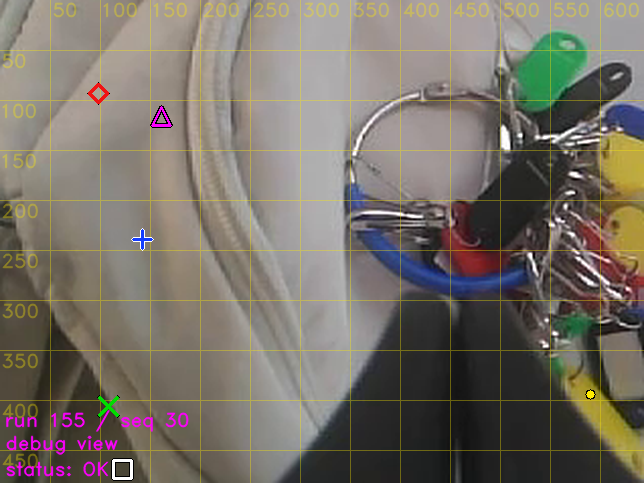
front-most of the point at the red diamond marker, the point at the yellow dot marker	The point at the red diamond marker
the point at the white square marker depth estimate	29.7 cm
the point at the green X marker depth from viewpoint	29.4 cm
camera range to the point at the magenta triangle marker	25.2 cm
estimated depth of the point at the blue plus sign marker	25.1 cm
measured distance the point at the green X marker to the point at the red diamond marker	8.9 cm
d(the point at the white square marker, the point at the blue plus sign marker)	7.9 cm
